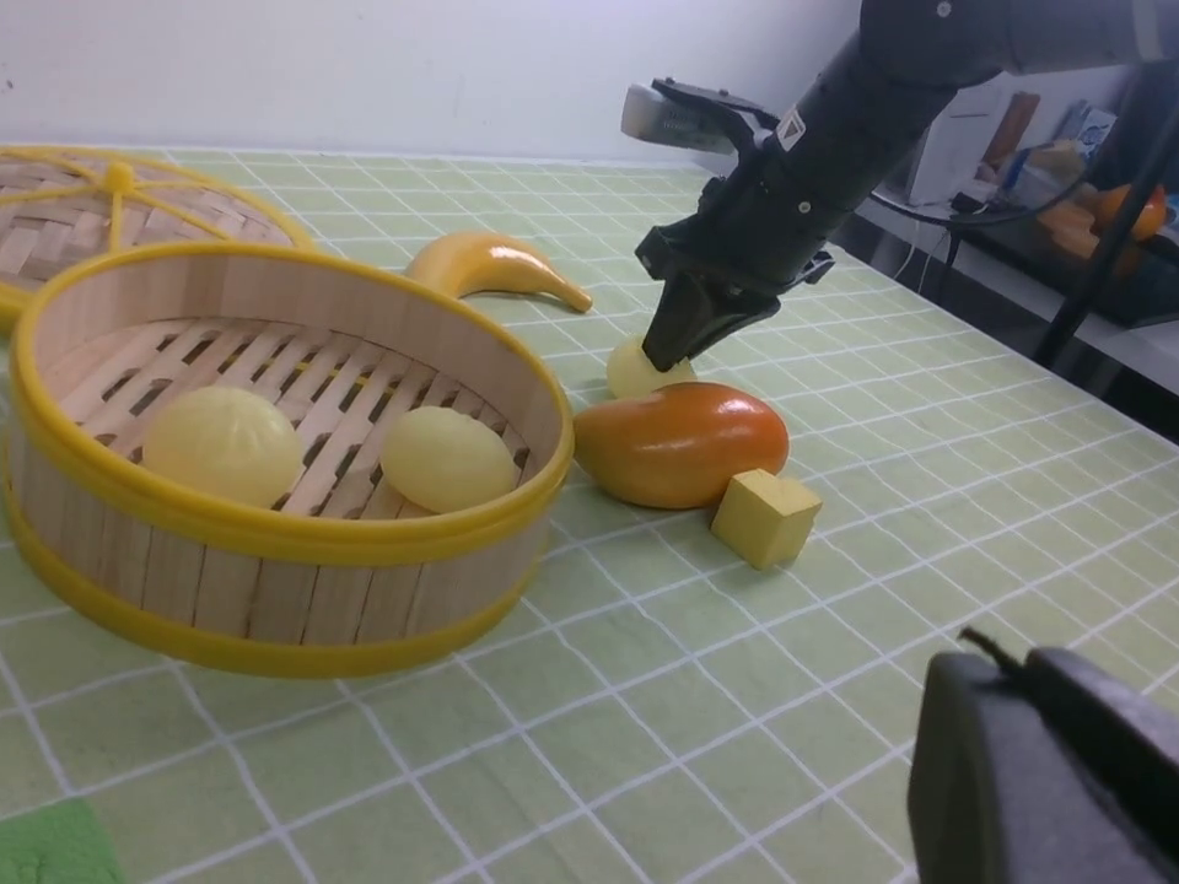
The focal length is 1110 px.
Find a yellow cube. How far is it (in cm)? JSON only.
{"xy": [763, 519], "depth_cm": 53.5}
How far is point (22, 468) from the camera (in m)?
0.39
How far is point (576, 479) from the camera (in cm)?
56.6
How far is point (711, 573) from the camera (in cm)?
53.0
